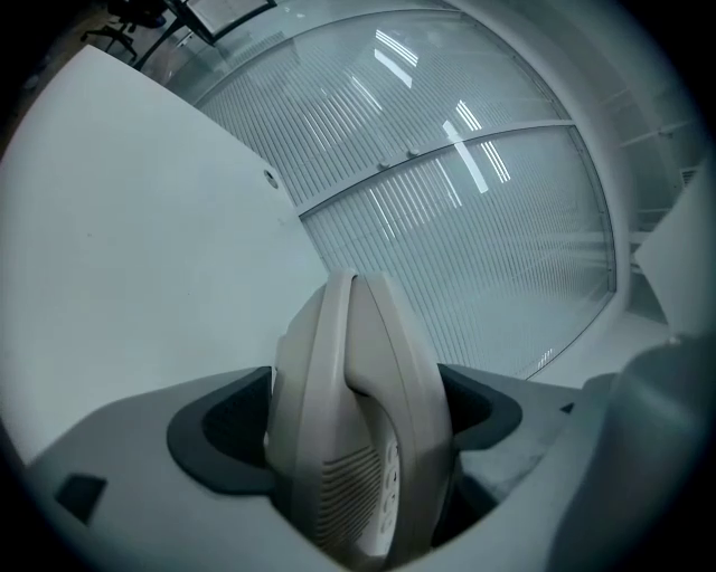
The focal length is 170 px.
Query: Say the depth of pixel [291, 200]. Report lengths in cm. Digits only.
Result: 56.5
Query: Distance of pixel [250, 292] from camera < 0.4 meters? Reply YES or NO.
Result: YES
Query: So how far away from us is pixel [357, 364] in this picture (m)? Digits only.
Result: 0.083
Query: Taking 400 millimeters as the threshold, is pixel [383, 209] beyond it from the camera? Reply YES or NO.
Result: YES
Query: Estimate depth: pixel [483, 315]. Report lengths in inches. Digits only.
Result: 24.0
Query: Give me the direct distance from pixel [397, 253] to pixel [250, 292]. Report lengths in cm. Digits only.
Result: 49.4
